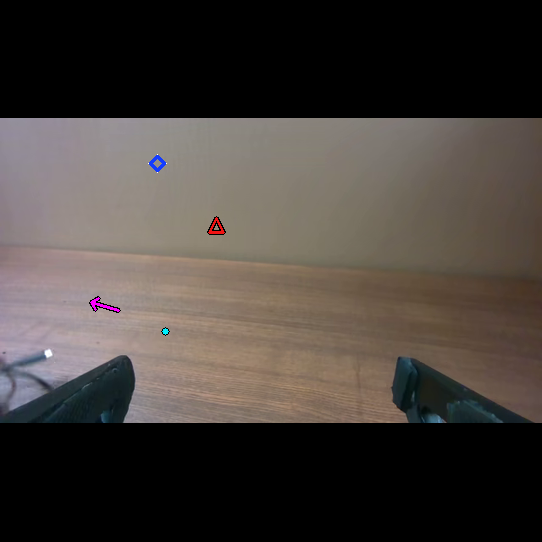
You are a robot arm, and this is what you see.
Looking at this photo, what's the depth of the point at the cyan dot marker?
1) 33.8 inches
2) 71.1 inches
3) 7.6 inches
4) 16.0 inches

4)

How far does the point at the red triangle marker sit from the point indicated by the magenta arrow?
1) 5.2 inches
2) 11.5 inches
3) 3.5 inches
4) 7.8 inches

2)

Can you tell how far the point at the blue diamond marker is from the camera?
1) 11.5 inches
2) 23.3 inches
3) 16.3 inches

2)

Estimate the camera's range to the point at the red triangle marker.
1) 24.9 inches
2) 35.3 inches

1)

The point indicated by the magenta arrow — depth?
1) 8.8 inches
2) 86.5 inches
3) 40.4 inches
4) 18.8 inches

4)

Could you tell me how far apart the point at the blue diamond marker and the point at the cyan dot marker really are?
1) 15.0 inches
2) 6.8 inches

1)

